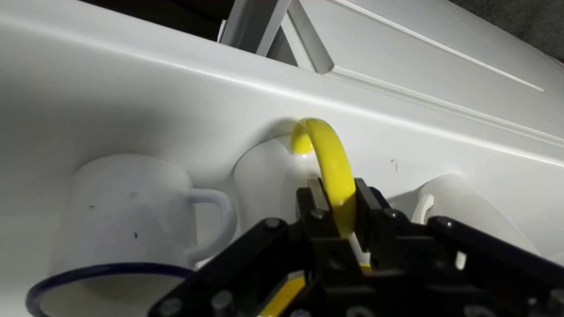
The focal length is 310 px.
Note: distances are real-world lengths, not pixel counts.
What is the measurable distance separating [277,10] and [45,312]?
0.891 feet

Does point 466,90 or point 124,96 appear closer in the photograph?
point 124,96

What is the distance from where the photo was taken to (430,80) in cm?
34.6

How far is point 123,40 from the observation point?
0.494ft

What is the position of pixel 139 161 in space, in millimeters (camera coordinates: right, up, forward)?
(-90, -2, 195)

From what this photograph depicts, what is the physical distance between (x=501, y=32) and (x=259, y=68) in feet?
3.874

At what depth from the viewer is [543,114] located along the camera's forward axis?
480 millimetres

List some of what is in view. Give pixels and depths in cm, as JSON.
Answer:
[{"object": "white enamel mug", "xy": [127, 211], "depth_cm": 16.6}, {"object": "yellow handle", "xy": [328, 154], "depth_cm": 16.0}]

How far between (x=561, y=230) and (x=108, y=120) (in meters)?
0.690

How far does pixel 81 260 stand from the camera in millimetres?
144

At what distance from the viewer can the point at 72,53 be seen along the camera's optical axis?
0.142m

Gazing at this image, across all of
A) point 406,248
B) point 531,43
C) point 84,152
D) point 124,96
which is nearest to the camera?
point 406,248

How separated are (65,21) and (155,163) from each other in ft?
0.298

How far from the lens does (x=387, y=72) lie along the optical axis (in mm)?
304

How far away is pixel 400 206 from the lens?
34.0cm

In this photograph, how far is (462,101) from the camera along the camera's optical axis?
1.126 feet

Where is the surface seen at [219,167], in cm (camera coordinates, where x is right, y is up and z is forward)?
(-4.6, -0.7, 22.6)

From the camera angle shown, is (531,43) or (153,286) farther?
(531,43)
